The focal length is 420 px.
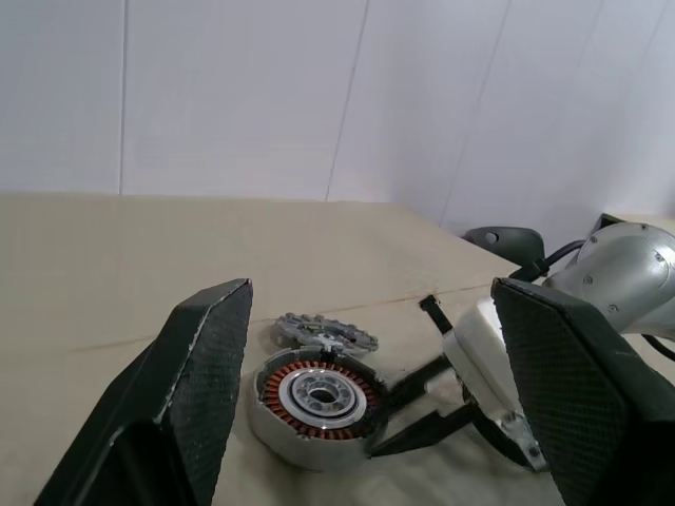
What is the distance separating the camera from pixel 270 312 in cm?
37.9

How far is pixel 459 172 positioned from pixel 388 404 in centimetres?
80.6

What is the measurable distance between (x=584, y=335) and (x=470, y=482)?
224 mm

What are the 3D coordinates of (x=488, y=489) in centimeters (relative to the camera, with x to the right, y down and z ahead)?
(9.1, 14.3, 24.9)

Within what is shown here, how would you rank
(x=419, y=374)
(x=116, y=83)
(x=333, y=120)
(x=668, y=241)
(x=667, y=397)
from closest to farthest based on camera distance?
(x=667, y=397) → (x=668, y=241) → (x=419, y=374) → (x=116, y=83) → (x=333, y=120)

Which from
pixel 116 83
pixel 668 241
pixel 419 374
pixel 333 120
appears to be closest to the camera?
pixel 668 241

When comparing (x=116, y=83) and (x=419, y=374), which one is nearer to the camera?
(x=419, y=374)

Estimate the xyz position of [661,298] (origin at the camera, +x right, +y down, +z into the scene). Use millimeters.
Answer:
(168, 23, 212)

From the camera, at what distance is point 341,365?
1.017 ft

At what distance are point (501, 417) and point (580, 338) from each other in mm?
184

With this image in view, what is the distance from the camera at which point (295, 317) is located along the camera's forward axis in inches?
14.24

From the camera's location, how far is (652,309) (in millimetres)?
215

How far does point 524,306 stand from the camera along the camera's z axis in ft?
0.292

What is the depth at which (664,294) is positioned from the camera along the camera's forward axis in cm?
21.1

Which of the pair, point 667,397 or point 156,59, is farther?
point 156,59

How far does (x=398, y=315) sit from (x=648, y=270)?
246 mm

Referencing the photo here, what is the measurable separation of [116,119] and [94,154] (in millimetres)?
56

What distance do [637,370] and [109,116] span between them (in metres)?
0.623

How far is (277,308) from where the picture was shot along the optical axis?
15.36 inches

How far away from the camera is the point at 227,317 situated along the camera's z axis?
8.6cm

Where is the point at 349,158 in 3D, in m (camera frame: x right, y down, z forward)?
(0.022, -0.185, 0.796)

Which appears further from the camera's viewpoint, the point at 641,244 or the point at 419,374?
the point at 419,374

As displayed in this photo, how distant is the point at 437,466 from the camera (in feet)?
0.835
